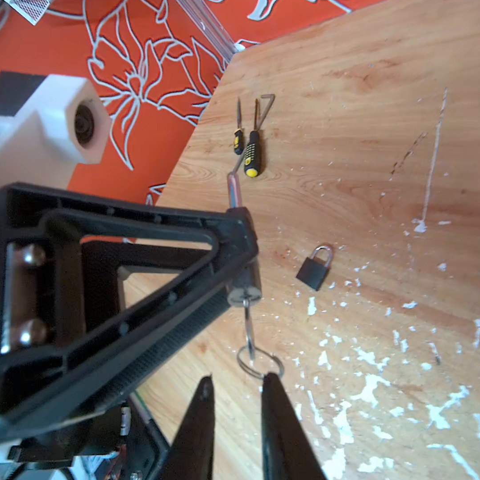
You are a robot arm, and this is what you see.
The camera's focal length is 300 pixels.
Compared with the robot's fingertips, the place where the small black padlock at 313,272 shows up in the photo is higher.
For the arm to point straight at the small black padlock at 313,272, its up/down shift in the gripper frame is 5 in down.
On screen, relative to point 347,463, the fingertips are higher.
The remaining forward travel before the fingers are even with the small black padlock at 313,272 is 9 in.
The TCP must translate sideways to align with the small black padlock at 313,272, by 4 in to the right.
